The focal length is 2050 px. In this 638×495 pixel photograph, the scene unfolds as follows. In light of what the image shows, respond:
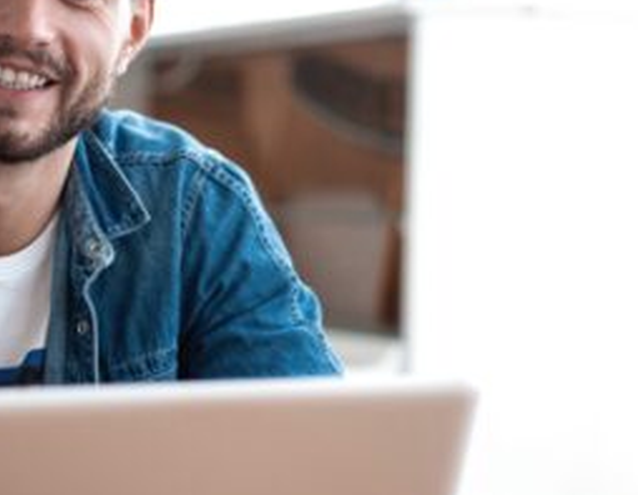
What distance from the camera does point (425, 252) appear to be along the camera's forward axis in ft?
9.32

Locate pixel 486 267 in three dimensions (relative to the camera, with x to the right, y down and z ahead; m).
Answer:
(0.23, 0.03, 2.88)

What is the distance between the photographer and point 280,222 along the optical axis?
138 inches

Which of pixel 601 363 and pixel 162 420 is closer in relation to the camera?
pixel 162 420

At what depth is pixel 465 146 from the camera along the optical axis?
9.34 ft

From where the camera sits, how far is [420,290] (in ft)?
9.34

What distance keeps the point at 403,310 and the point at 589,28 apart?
1.54 ft

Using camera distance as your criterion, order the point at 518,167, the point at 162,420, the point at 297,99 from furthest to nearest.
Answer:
the point at 297,99
the point at 518,167
the point at 162,420

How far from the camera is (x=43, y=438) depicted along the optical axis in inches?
39.3

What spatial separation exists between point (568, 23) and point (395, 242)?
0.49 metres

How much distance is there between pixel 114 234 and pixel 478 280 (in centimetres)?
121

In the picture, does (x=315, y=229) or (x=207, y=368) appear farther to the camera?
(x=315, y=229)

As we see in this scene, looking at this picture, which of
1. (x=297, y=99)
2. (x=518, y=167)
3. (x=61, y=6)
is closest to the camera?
(x=61, y=6)

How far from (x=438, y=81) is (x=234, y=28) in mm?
567

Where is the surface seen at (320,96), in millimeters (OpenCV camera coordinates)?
(1, -245, 3359)

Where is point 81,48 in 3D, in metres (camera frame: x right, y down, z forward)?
(-0.19, -0.16, 1.66)

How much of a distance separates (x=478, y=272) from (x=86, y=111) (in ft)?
4.16

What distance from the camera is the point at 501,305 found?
2890mm

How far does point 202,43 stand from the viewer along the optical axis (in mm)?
3686

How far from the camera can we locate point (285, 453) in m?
1.07

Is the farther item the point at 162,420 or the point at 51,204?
the point at 51,204

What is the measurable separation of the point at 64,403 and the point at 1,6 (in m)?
0.71

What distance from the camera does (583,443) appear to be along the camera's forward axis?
2.92m
